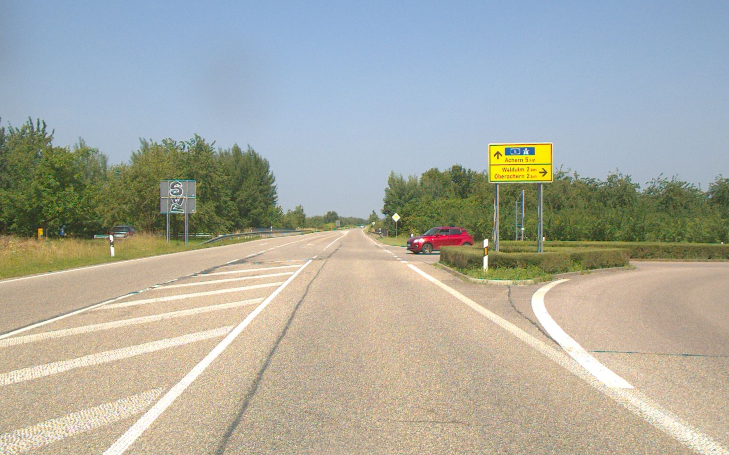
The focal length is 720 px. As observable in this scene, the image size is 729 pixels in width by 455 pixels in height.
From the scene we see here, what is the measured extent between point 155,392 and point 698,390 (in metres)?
5.16

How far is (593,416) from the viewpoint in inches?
235

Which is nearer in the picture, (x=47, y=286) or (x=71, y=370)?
(x=71, y=370)

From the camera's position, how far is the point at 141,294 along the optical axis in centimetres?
1564

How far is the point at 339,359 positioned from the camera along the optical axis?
27.4 feet

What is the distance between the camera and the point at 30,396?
6.31 metres

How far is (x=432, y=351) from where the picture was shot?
8932mm

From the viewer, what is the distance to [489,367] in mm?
8000

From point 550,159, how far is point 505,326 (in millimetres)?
15041

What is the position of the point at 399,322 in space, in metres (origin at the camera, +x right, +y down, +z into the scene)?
(0.56, 1.45, 11.46)

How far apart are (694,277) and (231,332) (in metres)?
18.4

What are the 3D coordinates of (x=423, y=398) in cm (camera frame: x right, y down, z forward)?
(52, 147, 647)

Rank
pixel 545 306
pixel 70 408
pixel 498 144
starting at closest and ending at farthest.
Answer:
pixel 70 408 < pixel 545 306 < pixel 498 144

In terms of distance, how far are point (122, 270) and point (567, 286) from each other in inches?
564

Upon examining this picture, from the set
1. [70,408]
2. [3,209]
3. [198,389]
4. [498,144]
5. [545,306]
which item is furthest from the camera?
[3,209]

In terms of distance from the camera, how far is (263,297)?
1534cm

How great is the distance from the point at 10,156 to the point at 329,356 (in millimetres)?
49978

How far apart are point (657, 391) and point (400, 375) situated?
2501 millimetres

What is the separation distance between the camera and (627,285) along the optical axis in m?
19.8

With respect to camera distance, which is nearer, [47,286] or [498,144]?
[47,286]

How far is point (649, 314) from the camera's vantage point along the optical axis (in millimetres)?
13174

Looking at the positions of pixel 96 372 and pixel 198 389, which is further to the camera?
pixel 96 372

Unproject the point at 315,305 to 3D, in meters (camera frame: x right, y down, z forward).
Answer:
(-0.96, 1.44, 14.00)
